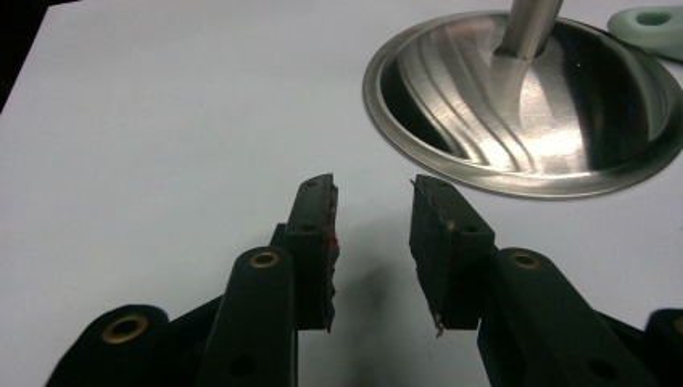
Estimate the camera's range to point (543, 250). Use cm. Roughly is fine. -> Approximately 12 cm.
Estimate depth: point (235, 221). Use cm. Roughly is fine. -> Approximately 14 cm.
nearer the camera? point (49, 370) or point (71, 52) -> Point (49, 370).
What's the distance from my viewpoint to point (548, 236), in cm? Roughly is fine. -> Approximately 12 cm.
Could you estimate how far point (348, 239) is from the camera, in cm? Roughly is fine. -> Approximately 13 cm.
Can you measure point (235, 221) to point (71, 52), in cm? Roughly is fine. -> Approximately 21 cm.
